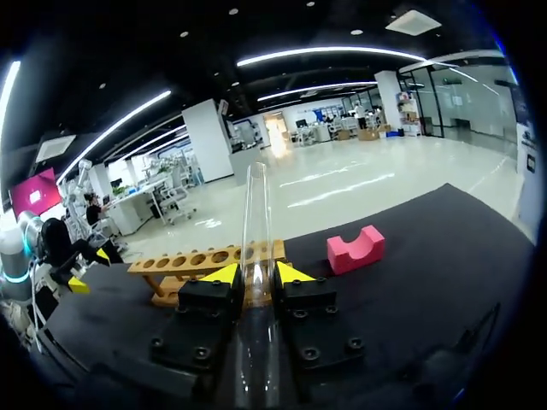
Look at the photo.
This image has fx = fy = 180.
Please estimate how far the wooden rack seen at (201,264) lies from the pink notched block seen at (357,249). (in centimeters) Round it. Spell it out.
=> twenty-one centimetres
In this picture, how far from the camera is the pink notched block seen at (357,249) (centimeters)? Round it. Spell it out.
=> twenty-three centimetres
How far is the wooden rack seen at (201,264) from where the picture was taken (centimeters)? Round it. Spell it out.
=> nineteen centimetres
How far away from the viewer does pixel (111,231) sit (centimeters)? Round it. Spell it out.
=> two hundred eighty-four centimetres
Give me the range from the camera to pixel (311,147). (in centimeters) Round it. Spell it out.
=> five hundred fifty centimetres
